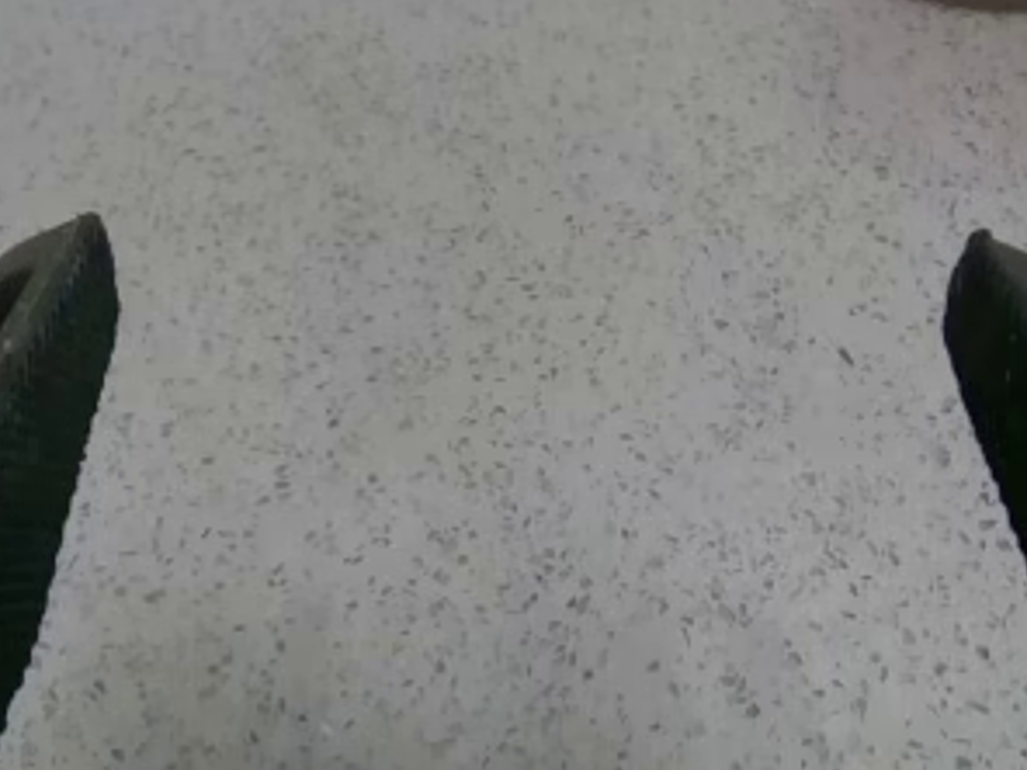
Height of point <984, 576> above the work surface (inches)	0.0
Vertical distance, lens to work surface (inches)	9.7
